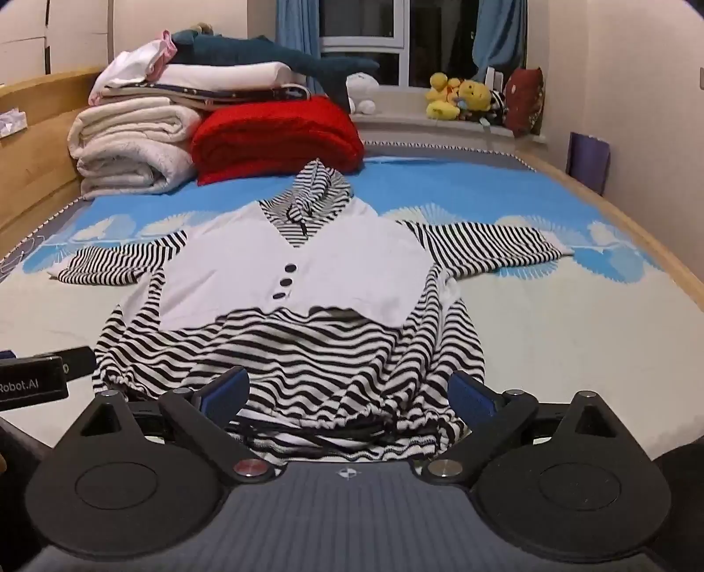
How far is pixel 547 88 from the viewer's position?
3.816ft

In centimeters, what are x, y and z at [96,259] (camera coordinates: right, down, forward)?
(-58.1, -9.0, 58.5)

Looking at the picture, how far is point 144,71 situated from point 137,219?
62.4 cm

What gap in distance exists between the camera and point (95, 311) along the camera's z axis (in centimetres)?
47.7

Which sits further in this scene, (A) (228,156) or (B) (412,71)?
(B) (412,71)

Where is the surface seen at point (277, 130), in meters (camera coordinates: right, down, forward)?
(-0.231, -0.534, 0.931)

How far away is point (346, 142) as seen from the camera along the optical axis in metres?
0.990

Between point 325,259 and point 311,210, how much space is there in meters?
0.233

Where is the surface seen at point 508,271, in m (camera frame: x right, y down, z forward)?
(0.295, -0.050, 0.562)

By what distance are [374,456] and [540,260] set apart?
21.02 inches

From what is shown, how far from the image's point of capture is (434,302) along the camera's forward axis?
1.484 ft

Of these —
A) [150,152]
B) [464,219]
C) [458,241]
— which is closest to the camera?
[458,241]

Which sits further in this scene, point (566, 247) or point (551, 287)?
point (566, 247)

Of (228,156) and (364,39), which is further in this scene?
(364,39)

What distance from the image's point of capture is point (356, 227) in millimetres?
676

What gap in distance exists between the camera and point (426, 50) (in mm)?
1810

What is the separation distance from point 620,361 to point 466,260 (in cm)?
32.7

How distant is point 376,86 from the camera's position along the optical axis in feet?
4.563

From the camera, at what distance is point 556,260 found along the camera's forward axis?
60.2cm

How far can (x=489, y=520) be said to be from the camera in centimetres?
4.1

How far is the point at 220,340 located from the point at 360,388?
0.205 meters

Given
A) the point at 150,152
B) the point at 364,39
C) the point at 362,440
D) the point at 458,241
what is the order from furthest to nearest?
1. the point at 364,39
2. the point at 150,152
3. the point at 458,241
4. the point at 362,440

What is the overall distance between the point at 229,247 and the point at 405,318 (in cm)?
39.0
